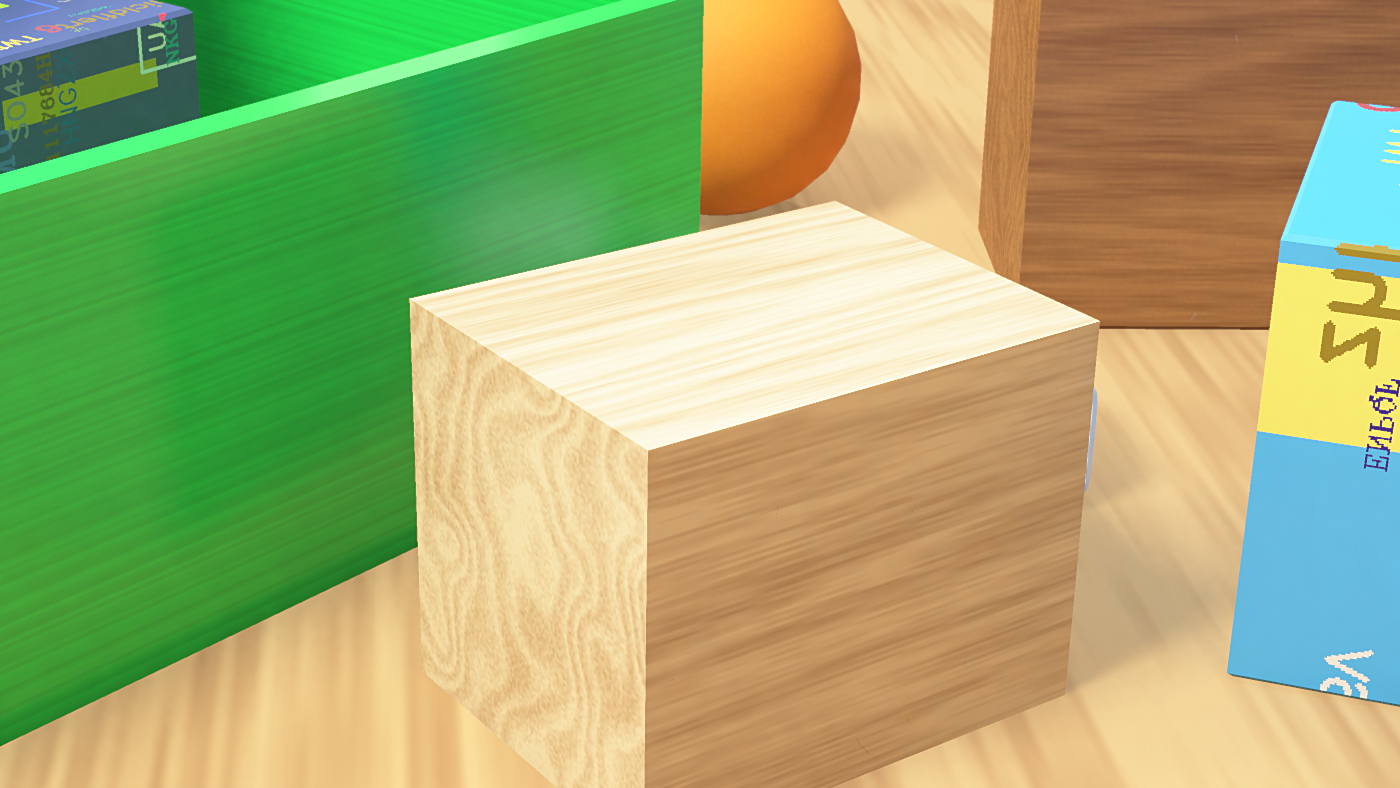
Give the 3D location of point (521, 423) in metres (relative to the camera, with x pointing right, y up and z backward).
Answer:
(-0.022, -0.004, -0.296)

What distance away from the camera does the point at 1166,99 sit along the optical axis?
1.435 feet

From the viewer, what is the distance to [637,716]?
28.9cm

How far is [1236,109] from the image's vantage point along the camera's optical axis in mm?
439

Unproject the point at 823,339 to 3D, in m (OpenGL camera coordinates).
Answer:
(0.016, 0.007, -0.304)

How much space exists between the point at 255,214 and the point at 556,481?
2.56 inches

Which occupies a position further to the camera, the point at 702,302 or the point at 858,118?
the point at 858,118

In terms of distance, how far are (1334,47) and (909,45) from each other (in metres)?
0.211

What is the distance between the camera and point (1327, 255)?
0.311 meters

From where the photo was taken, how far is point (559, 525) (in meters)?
0.294

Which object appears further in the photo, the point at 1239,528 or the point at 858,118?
the point at 858,118

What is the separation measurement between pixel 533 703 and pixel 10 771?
0.226ft

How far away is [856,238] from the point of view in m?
0.338

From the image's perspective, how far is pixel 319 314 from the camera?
0.341 metres

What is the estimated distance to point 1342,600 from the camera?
329 mm

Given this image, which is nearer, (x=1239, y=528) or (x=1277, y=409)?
(x=1277, y=409)

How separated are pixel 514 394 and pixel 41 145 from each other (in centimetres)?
11.7

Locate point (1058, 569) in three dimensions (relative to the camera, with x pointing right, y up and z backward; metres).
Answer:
(0.048, -0.024, -0.324)

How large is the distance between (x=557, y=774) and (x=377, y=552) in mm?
67

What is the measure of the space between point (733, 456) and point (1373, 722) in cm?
10.8

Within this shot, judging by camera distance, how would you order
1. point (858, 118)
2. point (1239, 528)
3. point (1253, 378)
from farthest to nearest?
point (858, 118)
point (1253, 378)
point (1239, 528)

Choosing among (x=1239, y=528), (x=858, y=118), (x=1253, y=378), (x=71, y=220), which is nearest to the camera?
(x=71, y=220)

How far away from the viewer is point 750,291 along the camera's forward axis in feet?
1.044
